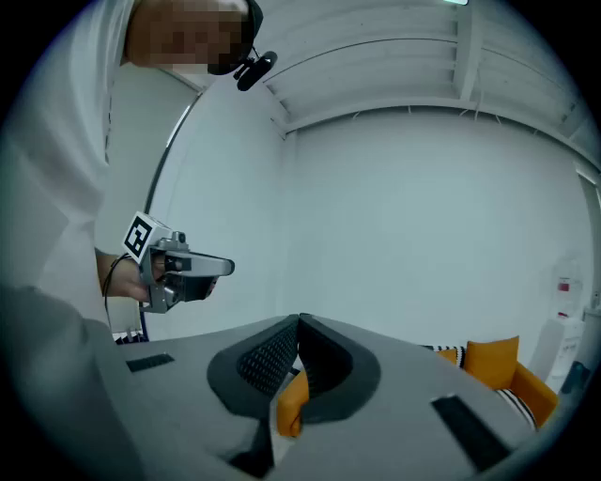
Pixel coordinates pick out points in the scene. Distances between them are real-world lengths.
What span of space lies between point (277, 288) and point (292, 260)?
1.042ft

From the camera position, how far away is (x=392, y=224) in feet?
3.130

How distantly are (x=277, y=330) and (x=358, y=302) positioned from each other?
1.083 m

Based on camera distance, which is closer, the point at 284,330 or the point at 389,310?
the point at 284,330

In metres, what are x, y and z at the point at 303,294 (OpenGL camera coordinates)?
(0.020, -0.474, -1.169)

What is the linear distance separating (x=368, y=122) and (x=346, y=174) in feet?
2.221

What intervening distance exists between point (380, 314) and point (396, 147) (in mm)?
1382

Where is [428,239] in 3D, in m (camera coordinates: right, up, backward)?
(0.909, 0.001, -0.816)

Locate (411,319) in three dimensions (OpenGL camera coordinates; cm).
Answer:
(78.1, -57.2, -77.6)

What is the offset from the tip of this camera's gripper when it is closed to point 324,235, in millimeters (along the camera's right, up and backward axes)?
(198, 85, -1065)

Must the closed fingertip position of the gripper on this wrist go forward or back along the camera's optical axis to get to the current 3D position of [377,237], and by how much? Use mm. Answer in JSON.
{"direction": "forward", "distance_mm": 884}

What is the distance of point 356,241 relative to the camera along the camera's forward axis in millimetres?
1053

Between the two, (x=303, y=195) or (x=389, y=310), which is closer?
(x=389, y=310)

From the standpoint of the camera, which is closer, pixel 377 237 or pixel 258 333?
pixel 258 333

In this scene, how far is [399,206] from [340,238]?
526 mm

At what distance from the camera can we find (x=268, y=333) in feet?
0.239

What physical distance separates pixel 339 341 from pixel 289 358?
0.049 m

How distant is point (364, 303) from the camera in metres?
0.952

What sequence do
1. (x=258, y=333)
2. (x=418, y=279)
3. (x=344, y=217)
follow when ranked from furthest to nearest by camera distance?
(x=344, y=217) → (x=418, y=279) → (x=258, y=333)

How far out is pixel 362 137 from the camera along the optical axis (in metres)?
1.139

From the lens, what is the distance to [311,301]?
1131 millimetres

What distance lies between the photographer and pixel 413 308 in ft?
2.585

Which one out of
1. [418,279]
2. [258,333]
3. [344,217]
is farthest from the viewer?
[344,217]

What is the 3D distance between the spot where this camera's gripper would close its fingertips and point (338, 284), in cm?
104.6

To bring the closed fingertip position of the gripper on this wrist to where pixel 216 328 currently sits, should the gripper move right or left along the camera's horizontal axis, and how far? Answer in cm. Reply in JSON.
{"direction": "left", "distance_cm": 55.9}

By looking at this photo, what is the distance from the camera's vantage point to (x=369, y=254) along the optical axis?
0.997 m

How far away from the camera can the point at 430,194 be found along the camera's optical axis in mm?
834
